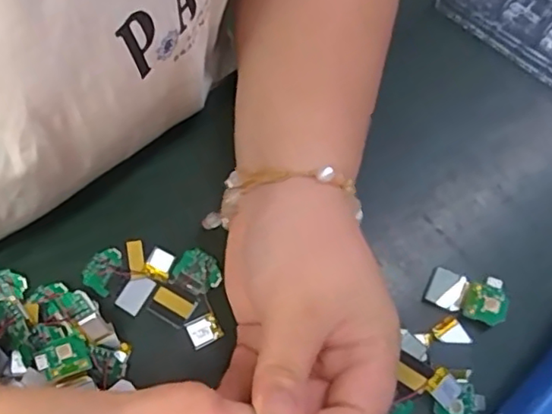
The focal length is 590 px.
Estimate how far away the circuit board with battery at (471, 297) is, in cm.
31.5
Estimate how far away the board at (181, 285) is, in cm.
32.1
